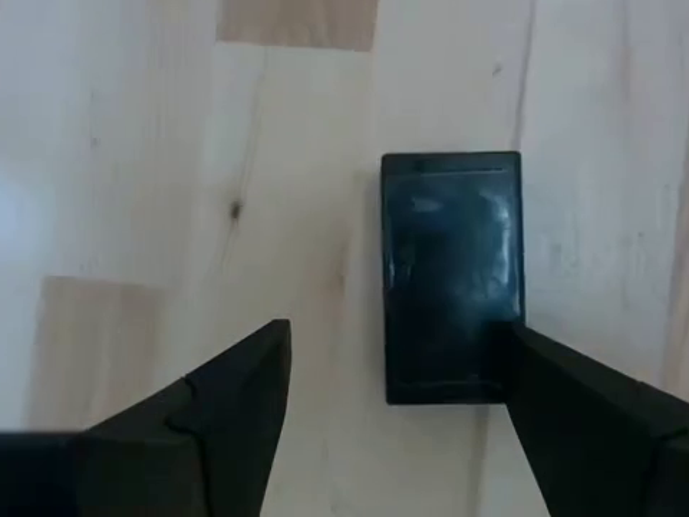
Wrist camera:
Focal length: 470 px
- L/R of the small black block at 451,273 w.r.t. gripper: Right.
